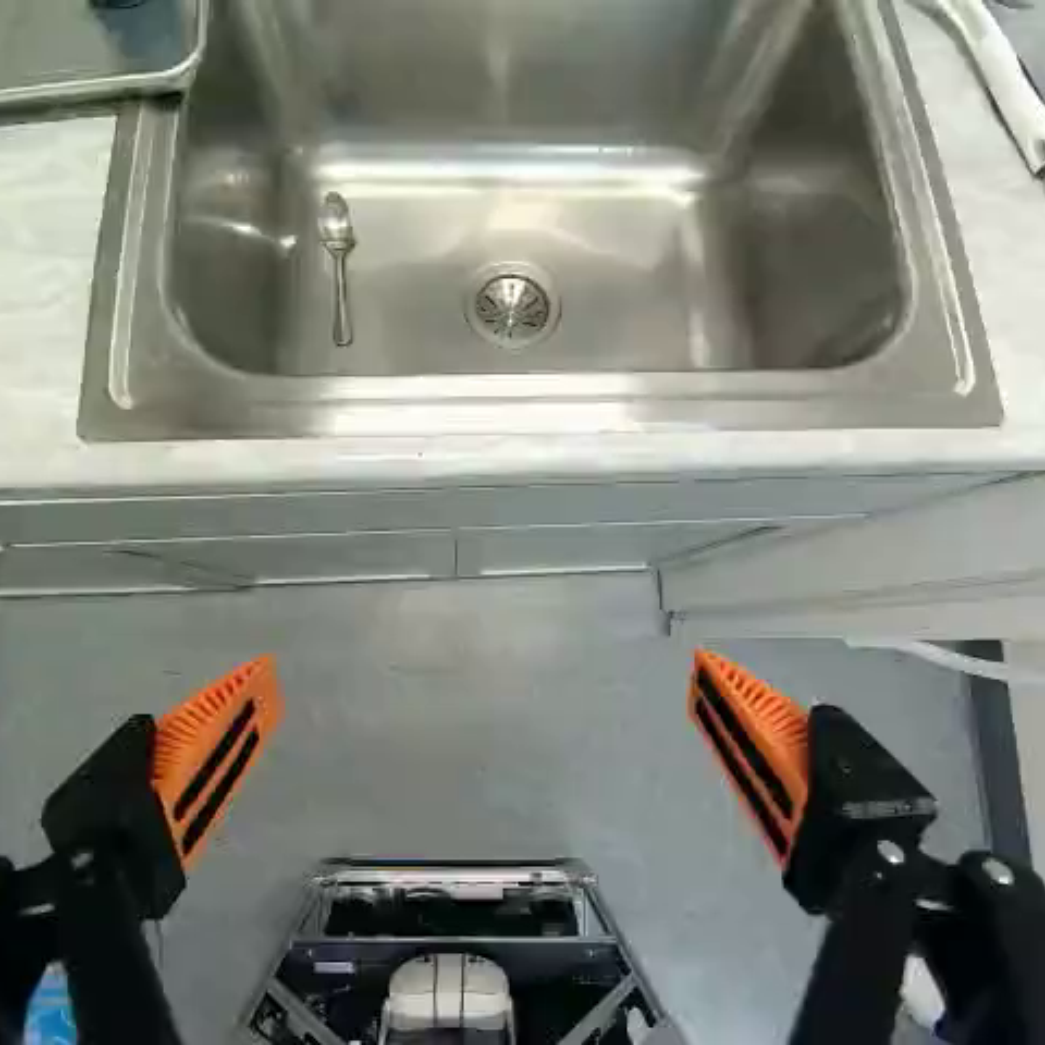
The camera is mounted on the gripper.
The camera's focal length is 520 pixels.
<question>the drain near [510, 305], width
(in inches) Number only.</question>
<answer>4.2</answer>
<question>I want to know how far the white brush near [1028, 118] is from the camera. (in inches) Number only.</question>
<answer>15.4</answer>
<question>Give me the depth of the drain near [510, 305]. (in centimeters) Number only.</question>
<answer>61.0</answer>
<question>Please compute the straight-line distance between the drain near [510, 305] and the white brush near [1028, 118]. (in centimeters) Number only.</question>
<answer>46.1</answer>
